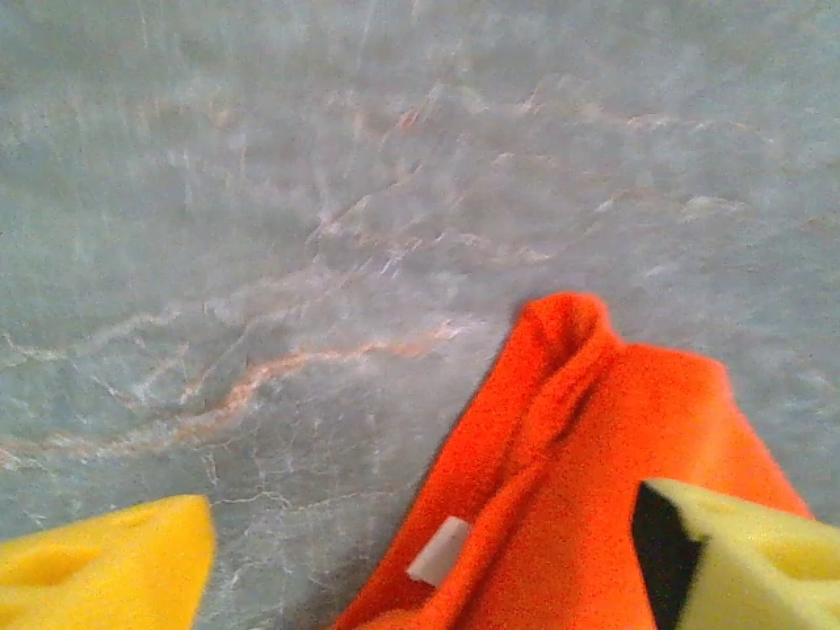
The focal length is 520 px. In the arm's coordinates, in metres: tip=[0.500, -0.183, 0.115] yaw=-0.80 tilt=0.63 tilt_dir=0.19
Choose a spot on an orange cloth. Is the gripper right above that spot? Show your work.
Orange cloth: at (579, 414)
Spot straight below the gripper: (323, 430)
Gap right in the picture ~ 0.088 m
Gap up in the picture ~ 0.003 m
Picture right, in the arm's axes = (cos(yaw), sin(yaw)) = (cos(-0.80), sin(-0.80)) = (0.697, -0.717)
Picture up, in the arm's axes = (-sin(yaw), cos(yaw)) = (0.717, 0.697)
Move = gap right * picture right + gap up * picture up = 0.088 * (0.697, -0.717) + 0.003 * (0.717, 0.697) = (0.063, -0.061) m
New position = tip + move = (0.500, -0.183) + (0.063, -0.061) = (0.563, -0.244) m
Length of the move = sqrt(0.063**2 + (-0.061)**2) = 0.088 m
Lined up (within 0.02 m)? 0.088 >= 0.02, so no
